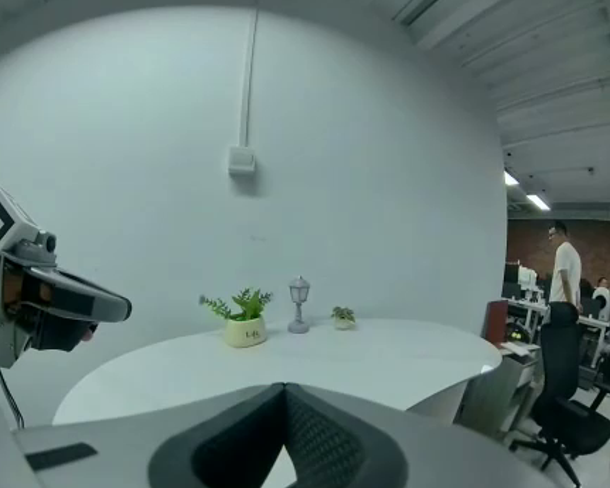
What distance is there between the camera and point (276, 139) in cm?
80.0

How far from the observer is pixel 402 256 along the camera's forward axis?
3.296ft

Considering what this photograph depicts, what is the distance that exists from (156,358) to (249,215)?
0.549 metres

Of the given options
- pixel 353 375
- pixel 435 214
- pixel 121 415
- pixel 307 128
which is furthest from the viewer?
pixel 435 214

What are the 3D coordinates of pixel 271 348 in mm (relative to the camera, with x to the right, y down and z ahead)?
(-96, 300, 562)

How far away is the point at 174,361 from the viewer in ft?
1.447

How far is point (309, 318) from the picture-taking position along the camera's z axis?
32.43 inches

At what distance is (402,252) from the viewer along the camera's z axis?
3.296 feet

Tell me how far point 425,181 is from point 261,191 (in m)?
0.859

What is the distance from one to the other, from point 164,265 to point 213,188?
0.316 m

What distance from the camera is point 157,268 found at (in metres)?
0.639

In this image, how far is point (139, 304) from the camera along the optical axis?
1.988ft

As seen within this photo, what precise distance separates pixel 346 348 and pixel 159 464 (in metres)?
0.632

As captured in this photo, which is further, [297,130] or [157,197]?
[297,130]

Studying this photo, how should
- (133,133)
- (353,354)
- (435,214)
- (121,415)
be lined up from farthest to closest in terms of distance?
1. (435,214)
2. (133,133)
3. (353,354)
4. (121,415)

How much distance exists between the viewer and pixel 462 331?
703 mm

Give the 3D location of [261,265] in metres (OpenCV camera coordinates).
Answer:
(-0.159, 0.076, 0.767)

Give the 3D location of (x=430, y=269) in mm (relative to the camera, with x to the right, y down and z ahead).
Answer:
(685, 120, 1083)

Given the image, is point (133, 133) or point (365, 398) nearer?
point (365, 398)

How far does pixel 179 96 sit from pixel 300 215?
66.2 cm

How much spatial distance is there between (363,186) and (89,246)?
1.096m

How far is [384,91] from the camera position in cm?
100.4
